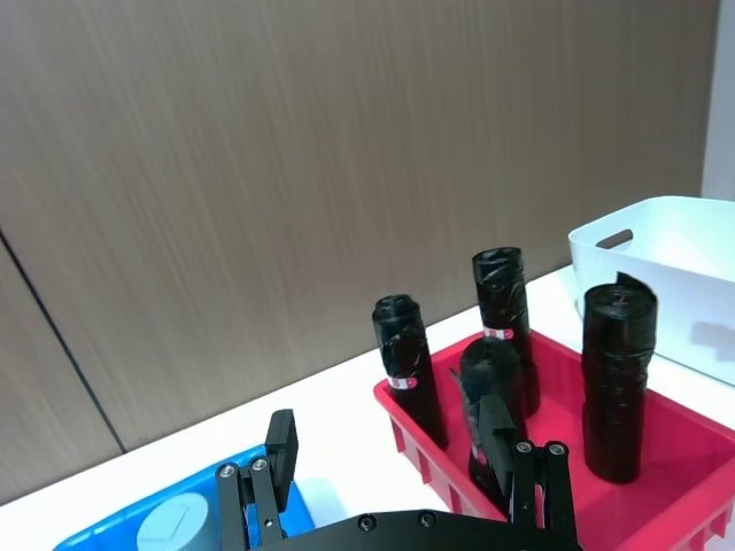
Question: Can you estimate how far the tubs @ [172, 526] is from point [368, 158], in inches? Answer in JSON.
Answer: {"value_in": 16.3}

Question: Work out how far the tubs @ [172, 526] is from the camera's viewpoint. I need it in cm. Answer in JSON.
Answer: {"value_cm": 31.1}

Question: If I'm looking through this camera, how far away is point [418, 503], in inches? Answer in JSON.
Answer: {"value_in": 15.4}

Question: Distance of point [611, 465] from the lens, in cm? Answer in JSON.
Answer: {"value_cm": 35.7}

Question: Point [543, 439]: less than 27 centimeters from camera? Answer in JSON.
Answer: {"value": false}

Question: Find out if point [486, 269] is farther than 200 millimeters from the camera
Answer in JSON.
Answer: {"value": true}

